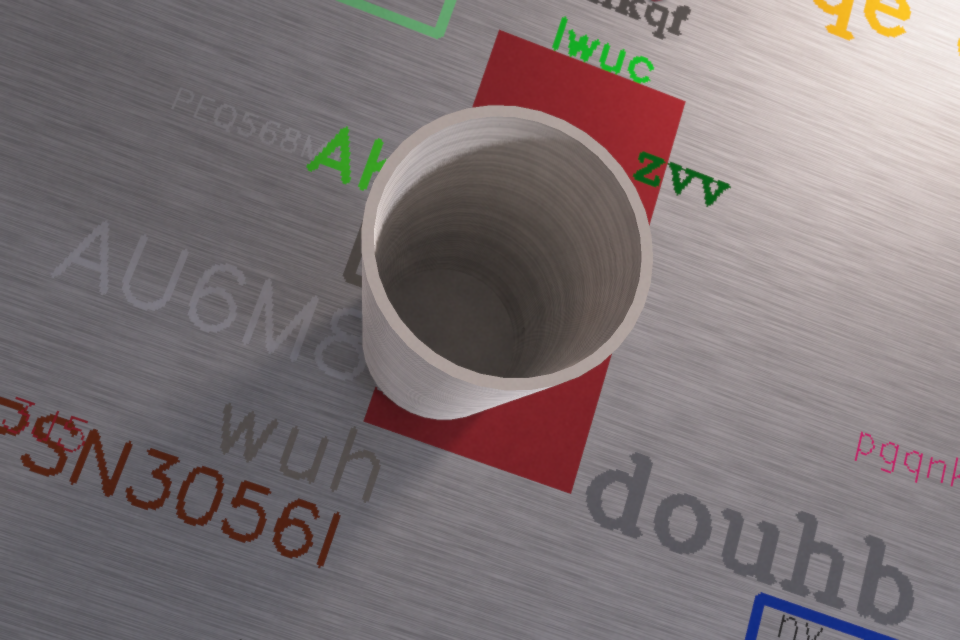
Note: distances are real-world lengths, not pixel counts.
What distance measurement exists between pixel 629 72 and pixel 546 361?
0.134 meters

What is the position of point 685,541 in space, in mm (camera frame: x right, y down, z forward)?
(66, 71, 421)

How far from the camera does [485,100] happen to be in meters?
0.446

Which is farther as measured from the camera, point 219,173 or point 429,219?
point 219,173

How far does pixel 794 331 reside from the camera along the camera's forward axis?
447 mm

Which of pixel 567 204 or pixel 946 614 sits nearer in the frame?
pixel 567 204

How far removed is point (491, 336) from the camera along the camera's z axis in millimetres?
422

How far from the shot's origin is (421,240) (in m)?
0.395

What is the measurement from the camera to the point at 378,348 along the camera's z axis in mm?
359

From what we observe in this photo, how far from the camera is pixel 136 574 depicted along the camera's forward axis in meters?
0.387

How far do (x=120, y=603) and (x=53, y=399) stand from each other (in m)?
0.064

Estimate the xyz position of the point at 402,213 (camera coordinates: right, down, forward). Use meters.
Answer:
(-0.021, -0.029, 0.361)

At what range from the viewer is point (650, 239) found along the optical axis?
1.085 ft

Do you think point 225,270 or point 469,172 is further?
point 225,270

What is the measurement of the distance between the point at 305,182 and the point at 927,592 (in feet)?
0.801

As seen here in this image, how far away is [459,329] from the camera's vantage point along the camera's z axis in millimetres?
420

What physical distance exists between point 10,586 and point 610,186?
0.207m

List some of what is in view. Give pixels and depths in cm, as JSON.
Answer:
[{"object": "cup", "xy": [498, 261], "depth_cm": 40.8}]
